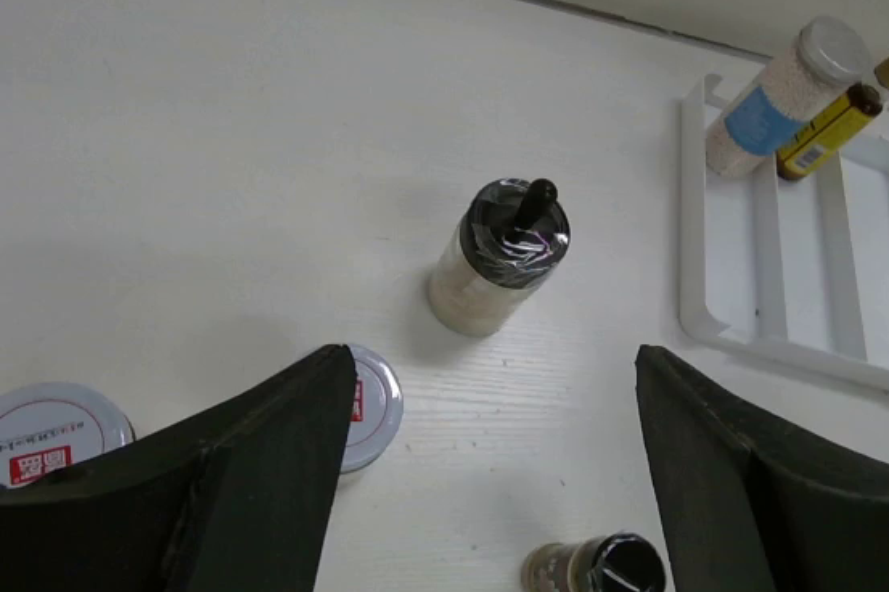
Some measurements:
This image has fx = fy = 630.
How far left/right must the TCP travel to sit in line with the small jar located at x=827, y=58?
Right by 23.8 centimetres.
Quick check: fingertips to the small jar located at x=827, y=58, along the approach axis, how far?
34.5 centimetres.
